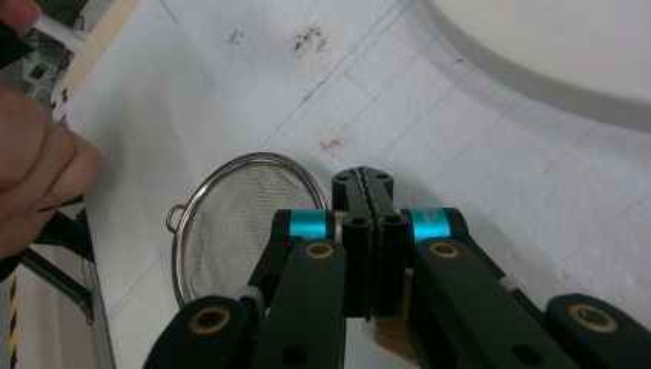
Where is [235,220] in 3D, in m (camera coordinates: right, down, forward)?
(-0.036, 0.015, 0.133)

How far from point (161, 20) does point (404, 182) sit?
211 mm

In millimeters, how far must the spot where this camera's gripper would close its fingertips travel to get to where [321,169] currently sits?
22

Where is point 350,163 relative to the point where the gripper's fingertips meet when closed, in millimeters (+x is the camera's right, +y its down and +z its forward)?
(1, -14, 12)

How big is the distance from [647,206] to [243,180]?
4.96 inches

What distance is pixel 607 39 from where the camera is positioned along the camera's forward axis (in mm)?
84

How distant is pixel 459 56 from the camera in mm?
114

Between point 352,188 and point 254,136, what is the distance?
3.18 inches

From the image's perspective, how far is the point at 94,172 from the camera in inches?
6.84

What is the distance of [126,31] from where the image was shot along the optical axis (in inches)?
9.87

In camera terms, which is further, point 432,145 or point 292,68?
point 292,68

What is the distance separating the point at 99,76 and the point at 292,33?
185mm

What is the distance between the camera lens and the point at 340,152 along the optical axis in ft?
0.42

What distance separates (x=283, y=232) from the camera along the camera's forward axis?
7.9 cm

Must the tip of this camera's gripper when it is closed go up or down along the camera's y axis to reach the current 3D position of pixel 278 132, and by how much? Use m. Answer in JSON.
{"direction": "up", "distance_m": 0.029}

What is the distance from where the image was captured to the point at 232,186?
0.14m

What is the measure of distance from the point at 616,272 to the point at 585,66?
52 mm

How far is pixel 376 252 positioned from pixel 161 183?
146 millimetres

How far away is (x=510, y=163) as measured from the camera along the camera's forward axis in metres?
0.10

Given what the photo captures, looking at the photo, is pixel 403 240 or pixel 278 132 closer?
pixel 403 240

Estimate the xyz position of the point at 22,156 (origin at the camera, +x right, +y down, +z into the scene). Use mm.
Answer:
(-131, -12, 143)

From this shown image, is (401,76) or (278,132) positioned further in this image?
(278,132)

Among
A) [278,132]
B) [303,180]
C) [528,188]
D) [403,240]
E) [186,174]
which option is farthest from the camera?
[186,174]

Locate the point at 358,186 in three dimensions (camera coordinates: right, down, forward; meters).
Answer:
(0.009, 0.001, 0.087)

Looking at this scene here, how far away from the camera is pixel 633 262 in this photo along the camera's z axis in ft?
0.26

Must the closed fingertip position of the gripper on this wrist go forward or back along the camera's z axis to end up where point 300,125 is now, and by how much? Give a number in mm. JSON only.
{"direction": "forward", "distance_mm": 29}

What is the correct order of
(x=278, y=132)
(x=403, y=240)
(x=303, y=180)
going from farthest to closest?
(x=278, y=132)
(x=303, y=180)
(x=403, y=240)
